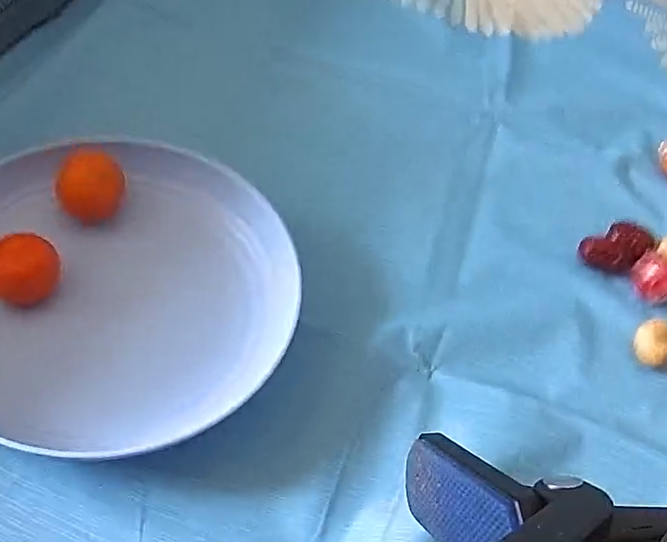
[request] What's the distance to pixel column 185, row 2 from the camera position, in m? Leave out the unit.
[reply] 0.545
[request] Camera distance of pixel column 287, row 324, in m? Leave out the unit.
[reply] 0.342
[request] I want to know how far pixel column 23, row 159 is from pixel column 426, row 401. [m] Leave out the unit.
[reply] 0.254
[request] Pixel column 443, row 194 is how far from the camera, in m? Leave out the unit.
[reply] 0.453
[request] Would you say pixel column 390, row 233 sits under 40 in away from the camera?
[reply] yes
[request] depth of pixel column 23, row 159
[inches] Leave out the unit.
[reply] 15.0
